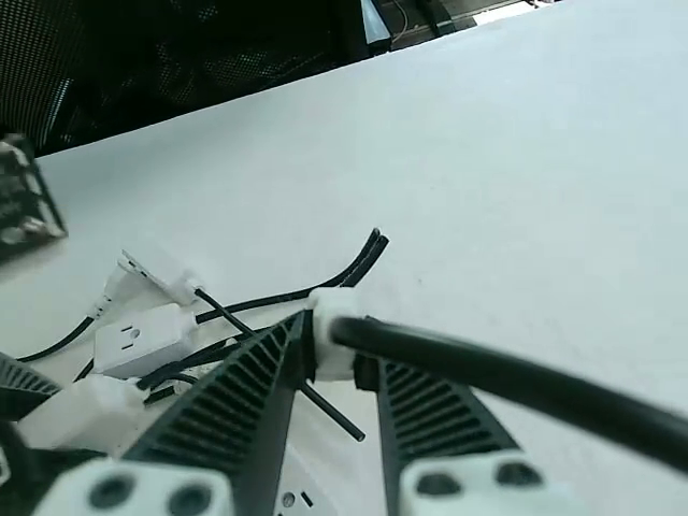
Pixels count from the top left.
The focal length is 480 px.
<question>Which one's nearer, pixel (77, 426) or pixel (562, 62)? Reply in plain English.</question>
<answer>Going with pixel (77, 426).</answer>
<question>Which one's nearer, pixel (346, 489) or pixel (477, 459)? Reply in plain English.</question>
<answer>Going with pixel (477, 459).</answer>
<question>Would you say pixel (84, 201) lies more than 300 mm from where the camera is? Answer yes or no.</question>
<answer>yes</answer>
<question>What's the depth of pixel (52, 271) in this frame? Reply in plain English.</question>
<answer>339 mm from the camera.</answer>
